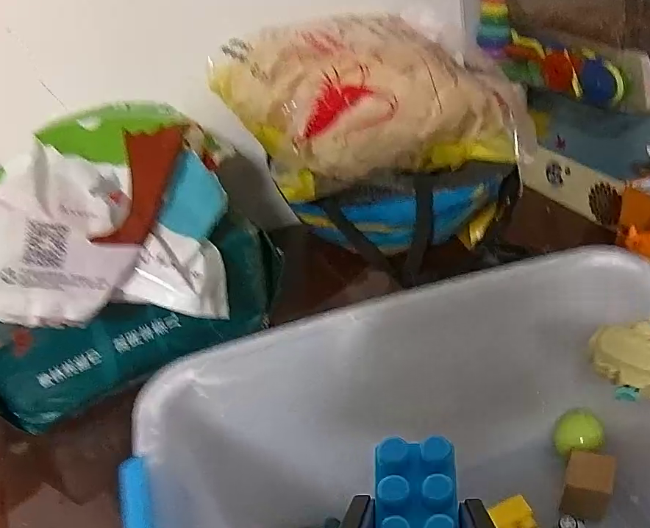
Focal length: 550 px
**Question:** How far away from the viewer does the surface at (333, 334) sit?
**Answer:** Approximately 24.6 cm

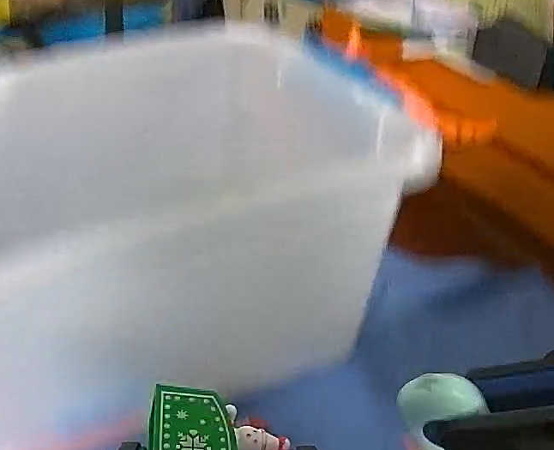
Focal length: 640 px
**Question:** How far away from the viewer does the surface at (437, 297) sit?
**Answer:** Approximately 39.3 cm

